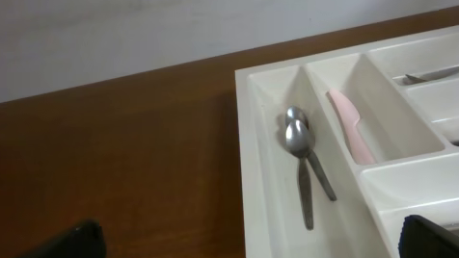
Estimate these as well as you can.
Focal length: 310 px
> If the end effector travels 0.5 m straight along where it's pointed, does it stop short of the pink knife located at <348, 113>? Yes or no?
no
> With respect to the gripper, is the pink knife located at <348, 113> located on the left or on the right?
right
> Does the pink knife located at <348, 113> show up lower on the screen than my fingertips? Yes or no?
no
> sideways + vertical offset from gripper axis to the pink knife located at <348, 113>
right by 0.116 m, then down by 0.087 m
